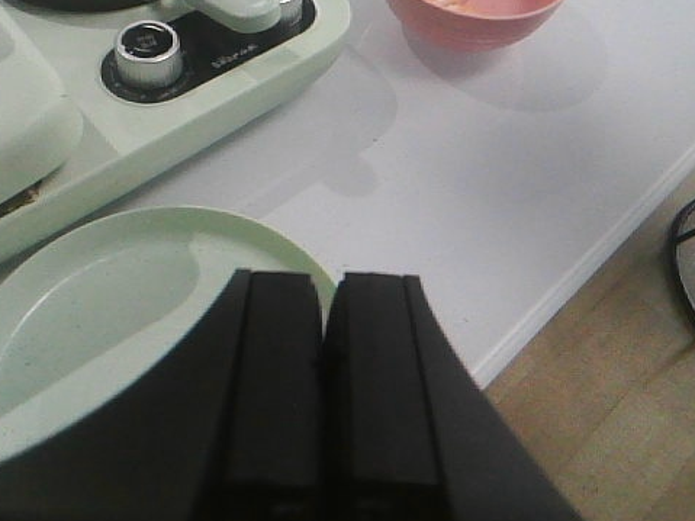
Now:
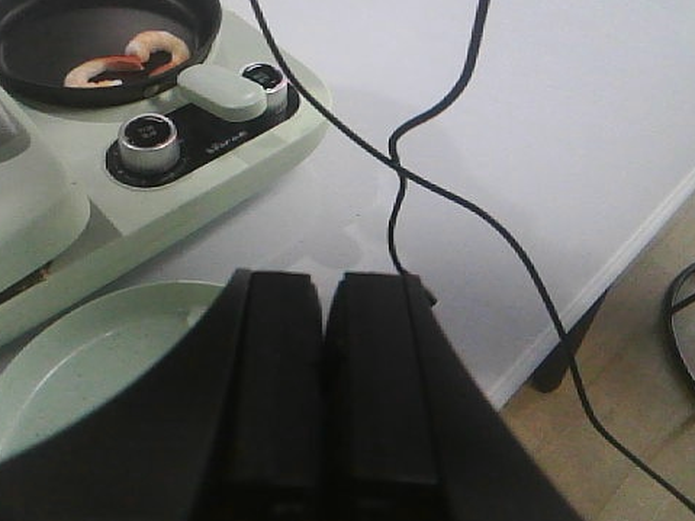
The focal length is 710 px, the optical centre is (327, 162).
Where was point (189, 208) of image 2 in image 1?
[192, 127]
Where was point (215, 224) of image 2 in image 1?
[220, 144]
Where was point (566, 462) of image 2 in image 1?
[562, 384]
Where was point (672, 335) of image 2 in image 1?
[675, 265]
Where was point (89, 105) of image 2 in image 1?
[82, 8]
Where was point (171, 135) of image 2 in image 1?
[174, 46]
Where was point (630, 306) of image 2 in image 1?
[636, 235]
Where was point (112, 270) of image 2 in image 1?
[109, 192]
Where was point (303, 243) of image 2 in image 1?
[315, 167]
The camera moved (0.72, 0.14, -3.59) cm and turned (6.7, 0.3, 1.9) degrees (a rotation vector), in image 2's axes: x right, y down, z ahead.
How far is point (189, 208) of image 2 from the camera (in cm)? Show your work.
Match in image 1: (192, 127)
Lens distortion: small
Corrected for the turn = (192, 127) rotated by (-6.7, -0.3, -1.9) degrees = (188, 215)
Disparity in y = 215 − 208 = 7 px, too small to triangulate
Depth ≈ 40.7 cm
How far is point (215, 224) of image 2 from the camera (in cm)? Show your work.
Match in image 1: (220, 144)
Lens distortion: small
Corrected for the turn = (220, 144) rotated by (-6.7, -0.3, -1.9) degrees = (217, 231)
Disparity in y = 231 − 224 = 7 px, too small to triangulate
Depth ≈ 46.7 cm
